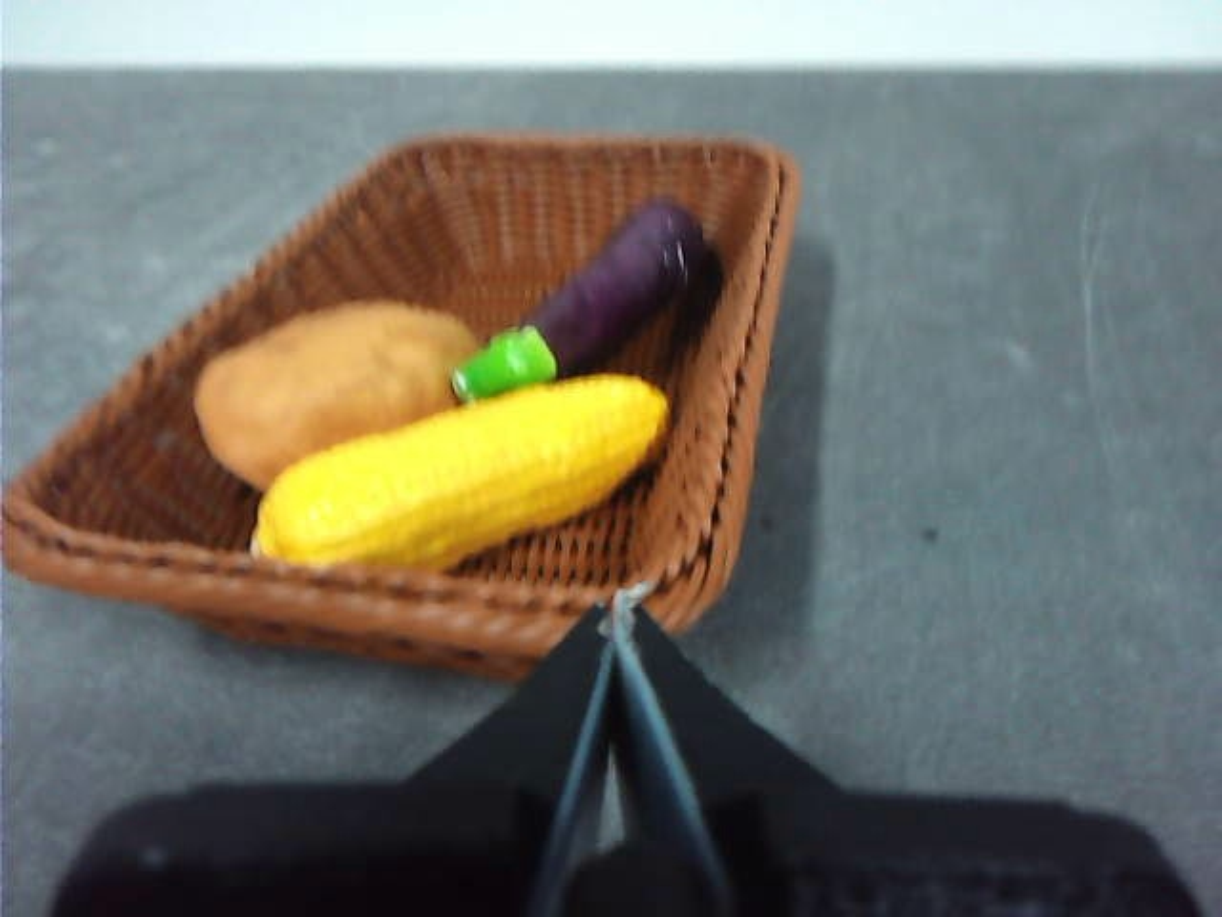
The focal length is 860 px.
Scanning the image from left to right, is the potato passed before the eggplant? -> yes
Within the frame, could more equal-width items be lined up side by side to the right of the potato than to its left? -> yes
